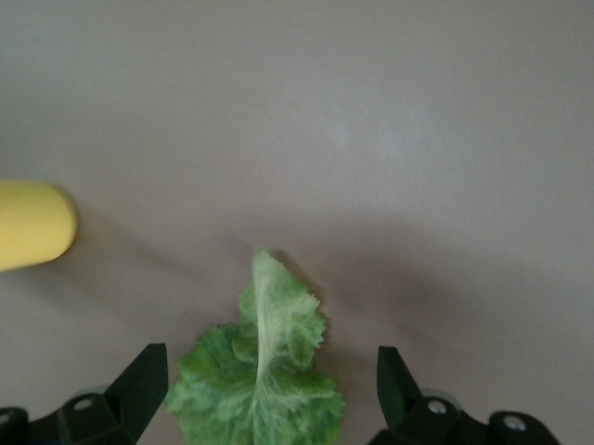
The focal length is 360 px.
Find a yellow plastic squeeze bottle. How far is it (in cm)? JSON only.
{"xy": [38, 212], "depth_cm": 24.2}
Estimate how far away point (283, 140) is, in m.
0.230
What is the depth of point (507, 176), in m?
0.203
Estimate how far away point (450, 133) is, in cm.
20.8
